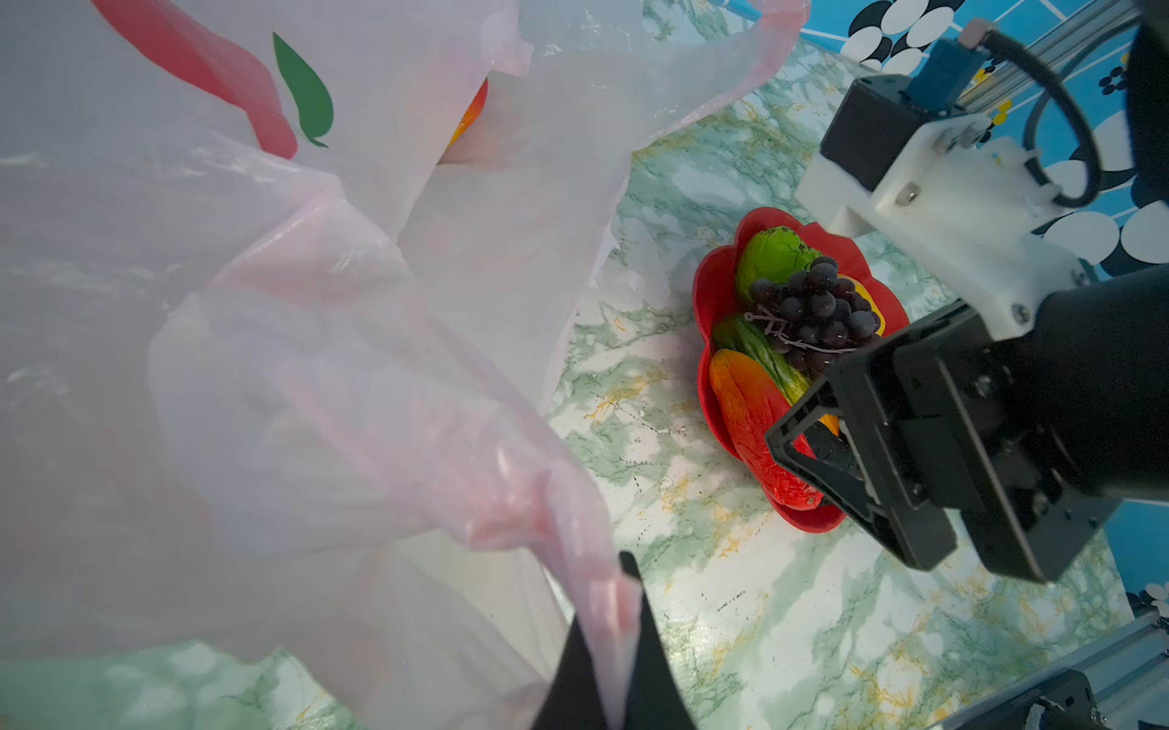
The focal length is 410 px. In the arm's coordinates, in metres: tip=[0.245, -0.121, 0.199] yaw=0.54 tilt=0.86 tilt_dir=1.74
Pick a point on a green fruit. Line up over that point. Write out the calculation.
Green fruit: pixel (777, 254)
Going straight down, the gripper lands at: (489, 519)
Gap right in the image ≈ 0.197 m
Gap up in the image ≈ 0.179 m
Image right, in the arm's axes = (cos(yaw), sin(yaw)) = (cos(0.54), sin(0.54)) = (0.858, 0.514)
Image up, in the arm's axes = (-sin(yaw), cos(yaw)) = (-0.514, 0.858)
Move = gap right · image right + gap up · image up = 0.197 · (0.858, 0.514) + 0.179 · (-0.514, 0.858) = (0.077, 0.255) m
Target = tip + move = (0.245, -0.121) + (0.077, 0.255) = (0.322, 0.134) m
Length of the move = √(0.077² + 0.255²) = 0.266 m
Already lined up (within 0.02 m)? 0.266 ≥ 0.02, so no
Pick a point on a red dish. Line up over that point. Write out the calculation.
Red dish: pixel (716, 302)
Going straight down, the gripper lands at: (489, 519)
Gap right in the image ≈ 0.174 m
Gap up in the image ≈ 0.156 m
Image right, in the arm's axes = (cos(yaw), sin(yaw)) = (cos(0.54), sin(0.54)) = (0.858, 0.514)
Image up, in the arm's axes = (-sin(yaw), cos(yaw)) = (-0.514, 0.858)
Move = gap right · image right + gap up · image up = 0.174 · (0.858, 0.514) + 0.156 · (-0.514, 0.858) = (0.069, 0.223) m
Target = tip + move = (0.245, -0.121) + (0.069, 0.223) = (0.314, 0.102) m
Length of the move = √(0.069² + 0.223²) = 0.233 m
Already lined up (within 0.02 m)? 0.233 ≥ 0.02, so no
